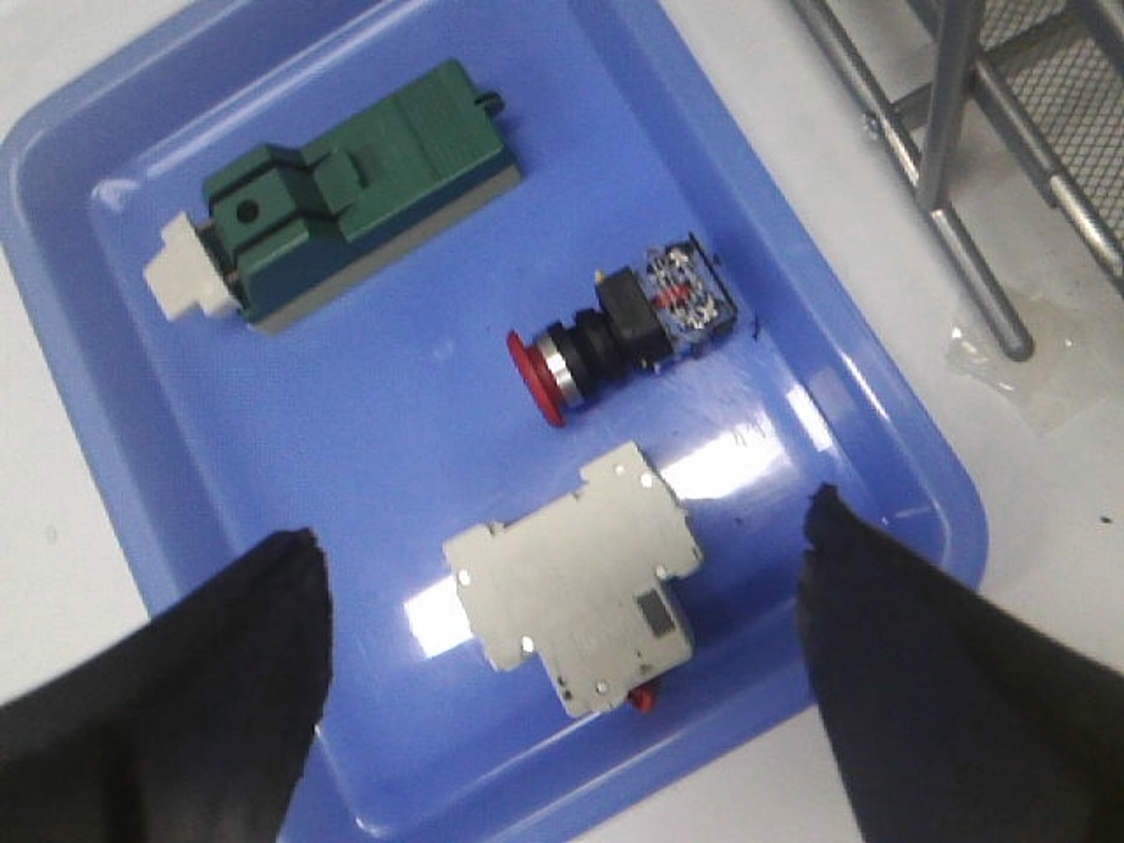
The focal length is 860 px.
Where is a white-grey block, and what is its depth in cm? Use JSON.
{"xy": [571, 599], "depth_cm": 27.2}
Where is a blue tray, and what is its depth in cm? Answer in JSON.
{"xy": [106, 246], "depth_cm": 36.4}
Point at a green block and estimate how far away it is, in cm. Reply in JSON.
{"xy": [353, 185], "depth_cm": 31.4}
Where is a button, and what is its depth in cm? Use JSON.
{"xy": [624, 336], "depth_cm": 29.0}
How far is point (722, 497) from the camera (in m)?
0.304
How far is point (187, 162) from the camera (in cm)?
36.6
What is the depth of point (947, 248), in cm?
29.2
